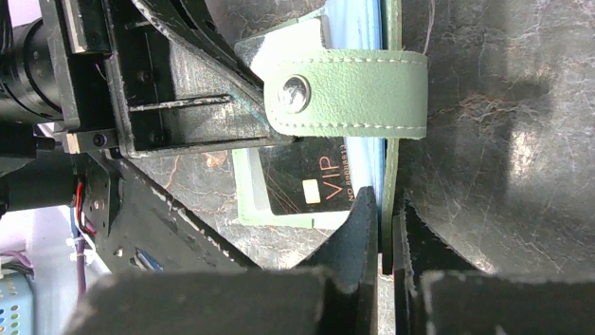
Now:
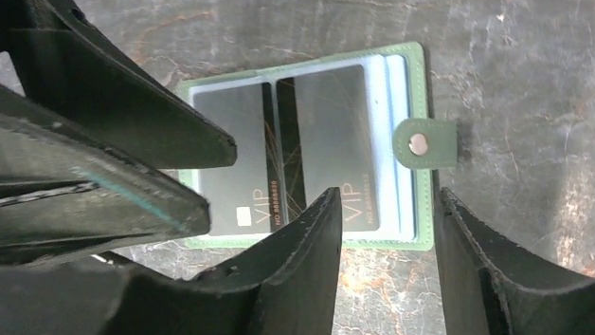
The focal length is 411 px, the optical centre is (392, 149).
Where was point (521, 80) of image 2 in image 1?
out of view
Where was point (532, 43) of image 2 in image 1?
out of view
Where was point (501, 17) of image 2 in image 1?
out of view
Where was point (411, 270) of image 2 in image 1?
hidden
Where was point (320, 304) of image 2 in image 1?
on the gripper
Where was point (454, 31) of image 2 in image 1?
out of view
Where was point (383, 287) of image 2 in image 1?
hidden
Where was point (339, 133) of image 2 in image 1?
hidden
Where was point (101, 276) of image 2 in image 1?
on the gripper
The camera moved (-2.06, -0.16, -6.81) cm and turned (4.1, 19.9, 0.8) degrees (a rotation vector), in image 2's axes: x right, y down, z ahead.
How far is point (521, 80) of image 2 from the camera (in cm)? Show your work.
In image 1: out of view, so can't triangulate
Depth ≈ 19.4 cm
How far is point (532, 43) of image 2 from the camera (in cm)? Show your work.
In image 1: out of view, so can't triangulate
Depth ≈ 19.3 cm
